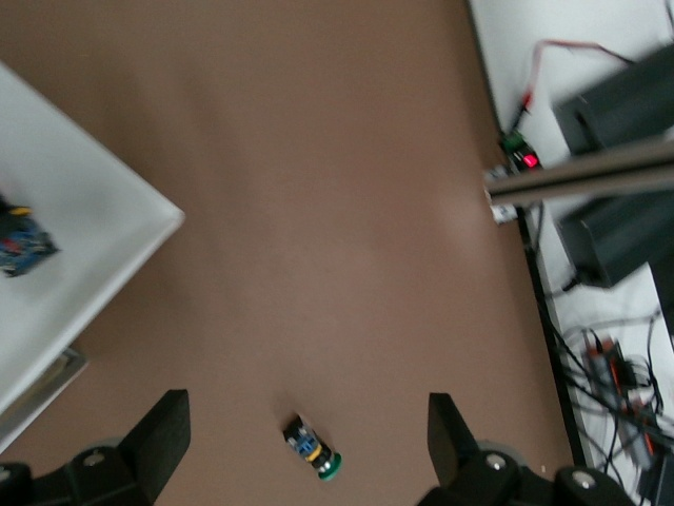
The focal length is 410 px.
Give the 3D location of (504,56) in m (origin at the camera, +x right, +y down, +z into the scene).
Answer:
(0.244, -0.292, 0.597)

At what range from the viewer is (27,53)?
44.3 centimetres

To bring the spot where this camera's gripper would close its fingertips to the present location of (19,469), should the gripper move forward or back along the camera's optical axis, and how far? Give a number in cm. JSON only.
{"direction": "back", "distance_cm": 6.1}

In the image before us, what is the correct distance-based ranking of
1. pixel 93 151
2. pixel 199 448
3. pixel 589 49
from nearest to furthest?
1. pixel 93 151
2. pixel 199 448
3. pixel 589 49

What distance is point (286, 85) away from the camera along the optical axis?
0.516 metres

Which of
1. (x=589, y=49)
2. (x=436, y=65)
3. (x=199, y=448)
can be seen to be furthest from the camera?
(x=589, y=49)

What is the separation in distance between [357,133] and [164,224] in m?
0.289

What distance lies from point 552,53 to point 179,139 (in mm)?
557

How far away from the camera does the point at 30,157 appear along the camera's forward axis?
35.4cm

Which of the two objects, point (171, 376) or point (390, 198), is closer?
point (171, 376)

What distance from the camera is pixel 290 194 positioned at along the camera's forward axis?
521mm

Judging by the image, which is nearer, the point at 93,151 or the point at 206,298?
the point at 93,151

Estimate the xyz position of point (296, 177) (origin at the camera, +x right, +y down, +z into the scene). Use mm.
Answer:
(-55, -99, 523)

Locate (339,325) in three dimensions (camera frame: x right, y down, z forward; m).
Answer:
(0.000, 0.094, 0.543)

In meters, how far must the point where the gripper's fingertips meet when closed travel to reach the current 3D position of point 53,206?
0.335

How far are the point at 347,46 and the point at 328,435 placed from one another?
517 mm

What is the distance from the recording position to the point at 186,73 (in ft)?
1.591

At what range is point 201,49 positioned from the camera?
48.9 centimetres

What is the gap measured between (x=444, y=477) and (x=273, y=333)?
0.415m

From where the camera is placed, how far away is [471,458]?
0.361 ft

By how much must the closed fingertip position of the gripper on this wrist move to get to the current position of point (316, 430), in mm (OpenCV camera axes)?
(-20, 173, 375)

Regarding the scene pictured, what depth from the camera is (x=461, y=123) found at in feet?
1.908

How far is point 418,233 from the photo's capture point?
1.866 feet

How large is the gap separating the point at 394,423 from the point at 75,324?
0.417m

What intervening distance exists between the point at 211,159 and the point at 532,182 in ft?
1.297

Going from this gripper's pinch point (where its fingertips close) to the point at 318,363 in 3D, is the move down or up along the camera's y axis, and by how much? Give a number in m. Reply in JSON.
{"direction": "down", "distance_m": 0.083}

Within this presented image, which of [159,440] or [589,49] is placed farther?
[589,49]
